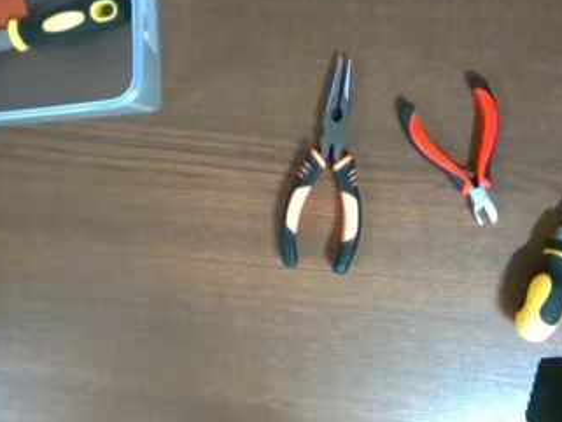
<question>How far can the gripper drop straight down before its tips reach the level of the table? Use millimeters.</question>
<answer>359</answer>
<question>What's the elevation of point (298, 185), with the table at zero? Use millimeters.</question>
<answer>15</answer>
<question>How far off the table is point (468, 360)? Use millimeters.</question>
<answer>0</answer>
